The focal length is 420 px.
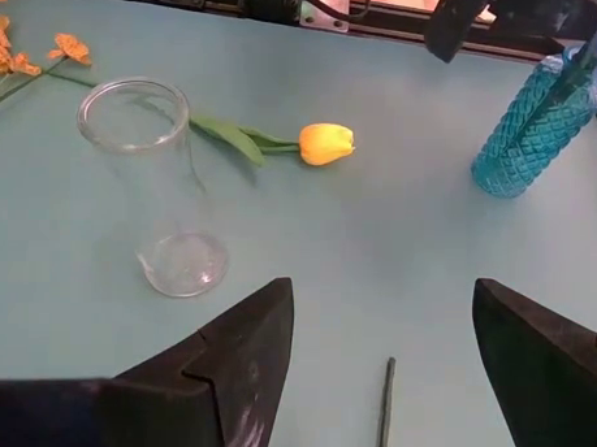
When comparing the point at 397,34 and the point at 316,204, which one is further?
the point at 397,34

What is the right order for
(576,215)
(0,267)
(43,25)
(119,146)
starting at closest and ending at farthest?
(119,146) < (0,267) < (576,215) < (43,25)

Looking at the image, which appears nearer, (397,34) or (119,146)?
(119,146)

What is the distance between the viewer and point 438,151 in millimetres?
382

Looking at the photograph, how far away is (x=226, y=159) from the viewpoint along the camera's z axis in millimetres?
363

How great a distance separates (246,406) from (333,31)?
17.97 inches

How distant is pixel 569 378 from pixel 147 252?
0.960 ft

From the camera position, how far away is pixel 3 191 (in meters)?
0.334

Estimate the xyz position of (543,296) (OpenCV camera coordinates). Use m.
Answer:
(0.192, 0.058, 0.309)

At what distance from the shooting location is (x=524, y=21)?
24.3 centimetres

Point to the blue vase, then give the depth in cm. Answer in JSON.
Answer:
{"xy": [533, 126], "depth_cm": 29.6}

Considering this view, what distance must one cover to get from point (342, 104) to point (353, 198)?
0.357 feet

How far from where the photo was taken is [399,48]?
1.495ft

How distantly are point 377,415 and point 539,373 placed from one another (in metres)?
0.214

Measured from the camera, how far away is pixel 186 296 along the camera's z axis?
11.71 inches

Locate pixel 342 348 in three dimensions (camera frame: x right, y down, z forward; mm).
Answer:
(31, 85, 283)

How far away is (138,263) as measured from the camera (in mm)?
310

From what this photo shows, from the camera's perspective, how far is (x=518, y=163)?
321 mm
